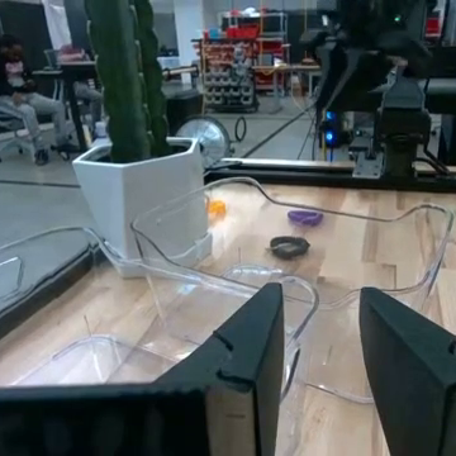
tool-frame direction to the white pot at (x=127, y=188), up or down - down
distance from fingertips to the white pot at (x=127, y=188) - 37.5 cm
